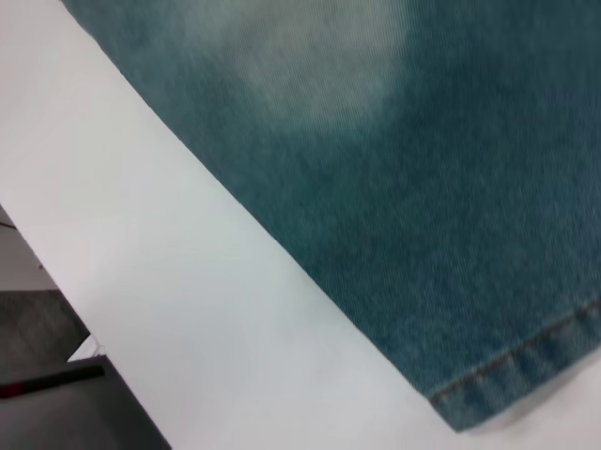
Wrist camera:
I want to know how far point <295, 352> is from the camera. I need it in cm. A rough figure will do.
25 centimeters
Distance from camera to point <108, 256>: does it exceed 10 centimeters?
yes
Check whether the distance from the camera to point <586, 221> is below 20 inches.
yes
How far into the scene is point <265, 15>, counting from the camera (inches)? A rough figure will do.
10 inches
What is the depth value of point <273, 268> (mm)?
252 millimeters
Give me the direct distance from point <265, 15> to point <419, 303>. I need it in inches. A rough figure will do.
6 inches
